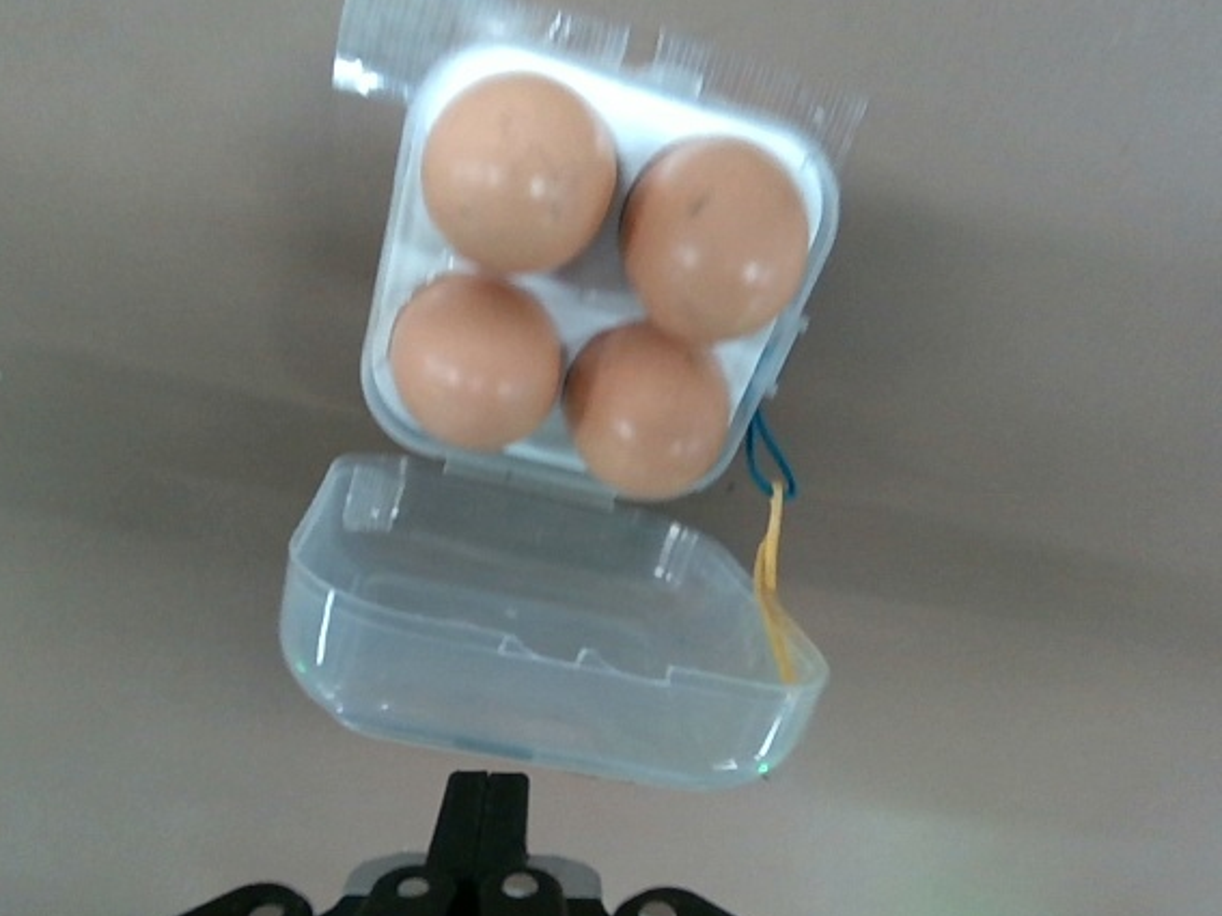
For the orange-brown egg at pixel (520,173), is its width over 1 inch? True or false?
True

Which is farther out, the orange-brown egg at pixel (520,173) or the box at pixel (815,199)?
The box

